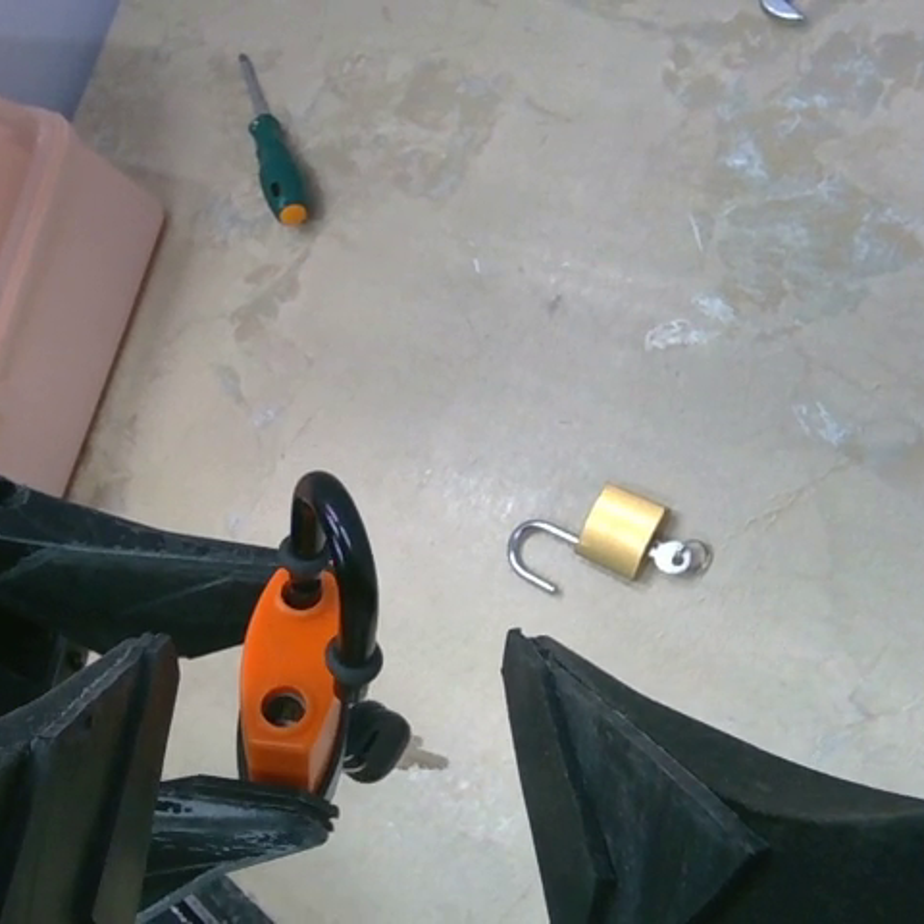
Query: The screwdriver at (278, 164) right of the gripper? Return a boolean.
Result: false
Query: What's the sideways correction so the jaws line up with the small brass padlock at (616, 543) (centimeters)? Leave out the unit. Positive means right.
Result: 12.3
Query: Robot, how far forward along the tool axis is the screwdriver at (278, 164) from your fingertips (centimeters)? Leave out the unit.
Result: 41.6
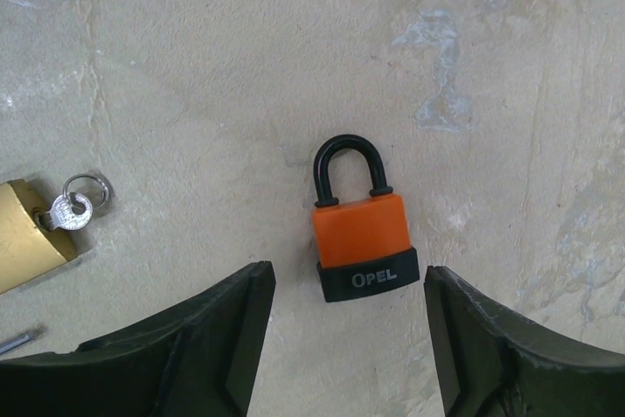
Query: The brass padlock at (31, 222) right of the gripper? Return a boolean.
Result: false
Query: What's the sideways correction so the jaws line up with the orange-and-black padlock at (366, 266) (centimeters)? Leave out the unit. Use signs: + is right.
Result: 0.7
Query: Robot, how far forward along the tool axis is the brass padlock at (31, 222) from your fingertips (centimeters)? Leave out the unit.
Result: 1.0
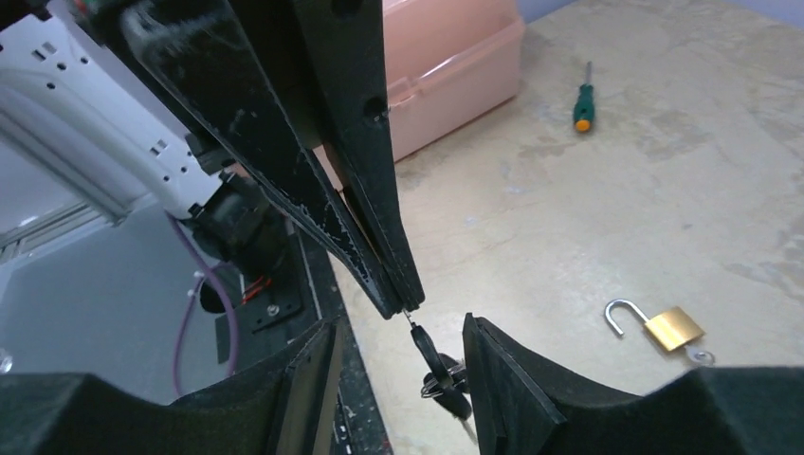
Query: The small brass padlock at (671, 327) right of the gripper? Return a boolean.
Result: true
Query: Robot, how far forward along the tool axis is the small brass padlock at (671, 327) from your fingertips (centimeters)? Leave out the unit.
Result: 10.6
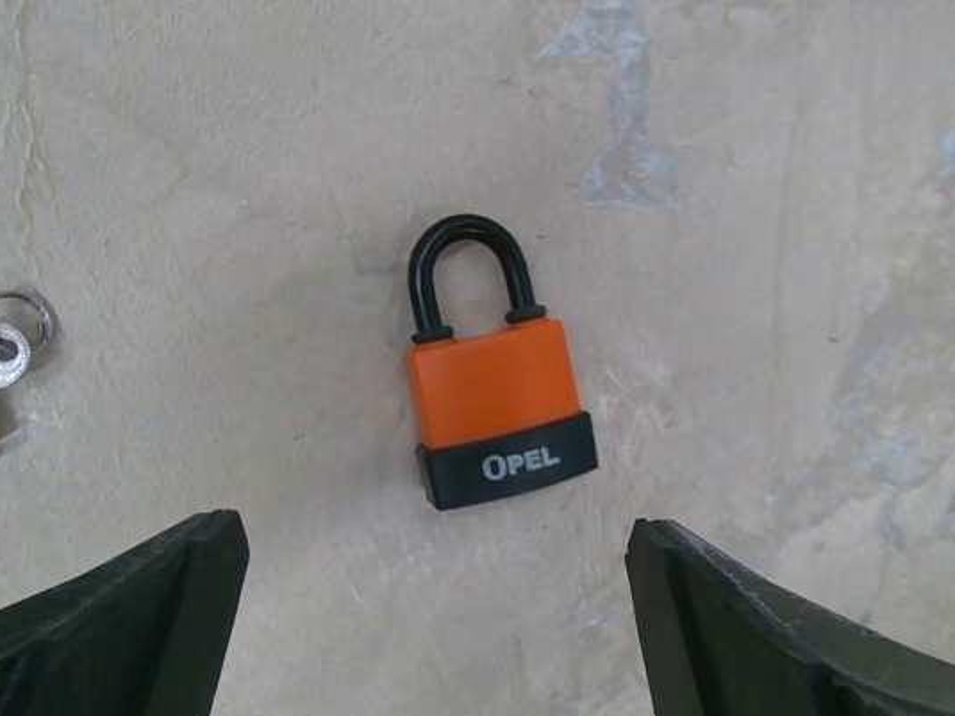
Query: The orange-and-black padlock at (504, 422) right of the gripper? Return a boolean.
Result: true
Query: Robot, how far forward along the tool axis is the orange-and-black padlock at (504, 422) from your fingertips (centimeters)? Leave out the unit.
Result: 4.7
